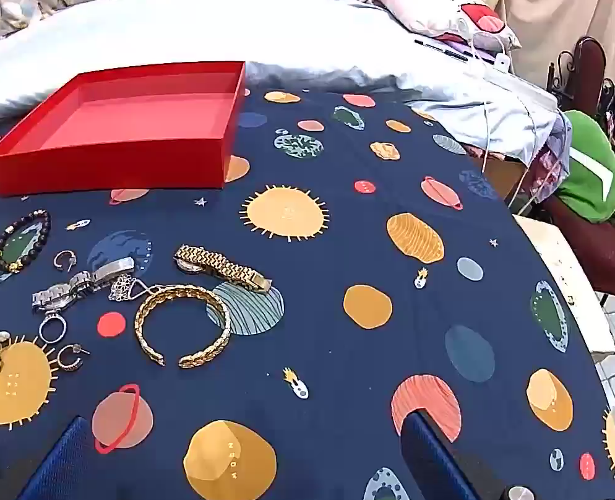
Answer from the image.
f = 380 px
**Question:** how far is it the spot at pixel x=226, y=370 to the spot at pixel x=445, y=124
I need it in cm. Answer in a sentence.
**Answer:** Taking depth into account, the spot at pixel x=226, y=370 and the spot at pixel x=445, y=124 are 56.0 cm apart.

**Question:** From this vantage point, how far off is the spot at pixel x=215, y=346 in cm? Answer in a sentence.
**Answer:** The camera sees the spot at pixel x=215, y=346 at a depth of 20.9 cm.

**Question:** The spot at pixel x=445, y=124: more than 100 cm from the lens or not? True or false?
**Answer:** false

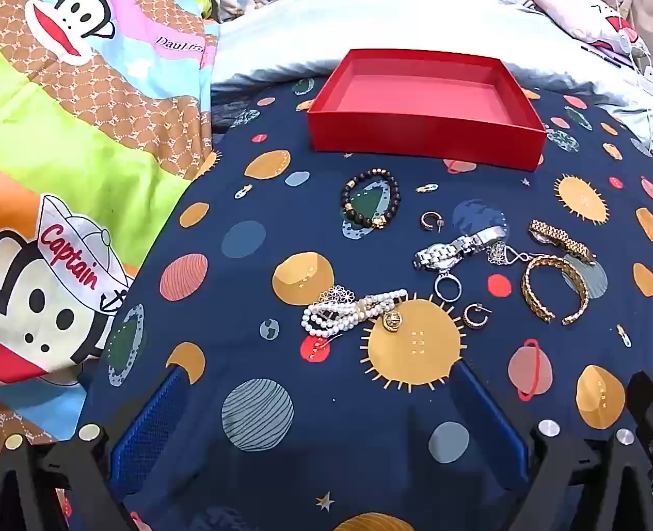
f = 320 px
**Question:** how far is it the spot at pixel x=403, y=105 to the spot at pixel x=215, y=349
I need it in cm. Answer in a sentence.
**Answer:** Taking depth into account, the spot at pixel x=403, y=105 and the spot at pixel x=215, y=349 are 36.2 cm apart.

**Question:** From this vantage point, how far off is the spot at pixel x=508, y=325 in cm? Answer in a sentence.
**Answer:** The camera sees the spot at pixel x=508, y=325 at a depth of 18.9 cm.

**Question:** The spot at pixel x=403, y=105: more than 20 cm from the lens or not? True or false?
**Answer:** true

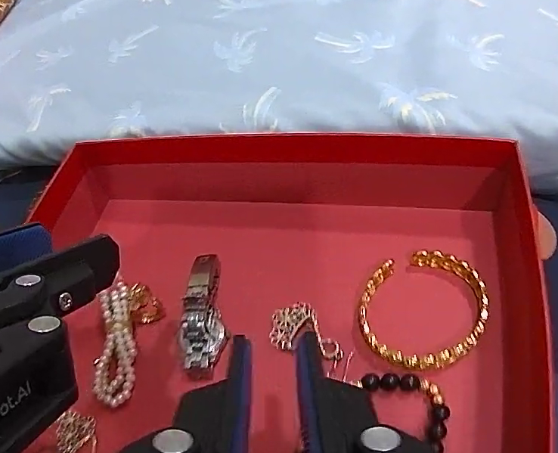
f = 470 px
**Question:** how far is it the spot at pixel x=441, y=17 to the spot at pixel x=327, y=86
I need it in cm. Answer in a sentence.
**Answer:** Taking depth into account, the spot at pixel x=441, y=17 and the spot at pixel x=327, y=86 are 11.4 cm apart.

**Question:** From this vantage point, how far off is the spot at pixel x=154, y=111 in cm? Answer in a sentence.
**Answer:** The camera sees the spot at pixel x=154, y=111 at a depth of 27.5 cm.

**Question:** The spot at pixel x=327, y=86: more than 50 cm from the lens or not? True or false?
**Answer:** false

